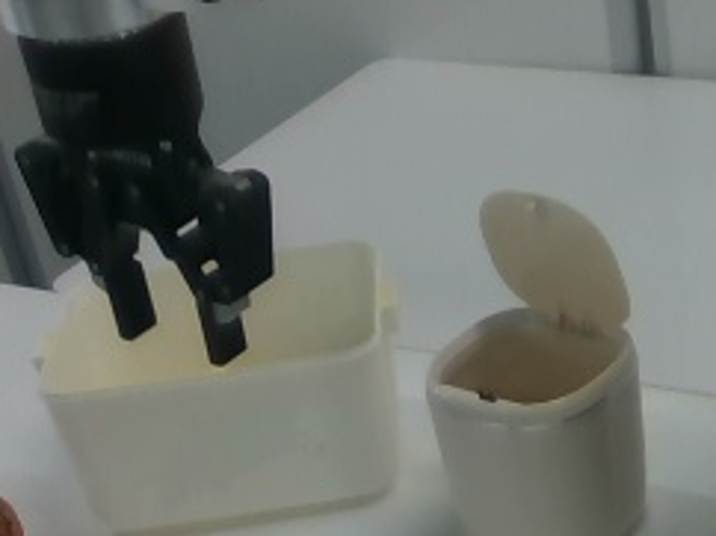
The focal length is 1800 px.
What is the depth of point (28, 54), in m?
0.794
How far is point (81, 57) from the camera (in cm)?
78.5
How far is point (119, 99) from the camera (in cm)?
79.4
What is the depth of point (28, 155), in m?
0.871
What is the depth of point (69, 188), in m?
0.888
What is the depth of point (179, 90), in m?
0.810
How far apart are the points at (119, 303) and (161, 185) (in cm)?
9.4
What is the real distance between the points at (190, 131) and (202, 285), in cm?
7.4
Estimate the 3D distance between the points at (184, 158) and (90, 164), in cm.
5.9
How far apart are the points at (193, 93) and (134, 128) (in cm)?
3.5
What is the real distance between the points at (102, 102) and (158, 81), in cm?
2.6
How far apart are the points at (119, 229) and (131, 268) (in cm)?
3.0
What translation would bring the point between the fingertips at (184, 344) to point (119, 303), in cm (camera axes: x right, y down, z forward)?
-3.2, -2.0, -0.5
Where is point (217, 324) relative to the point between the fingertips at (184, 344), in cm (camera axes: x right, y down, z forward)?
2.4, -0.7, -3.5
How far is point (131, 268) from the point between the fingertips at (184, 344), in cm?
4.7
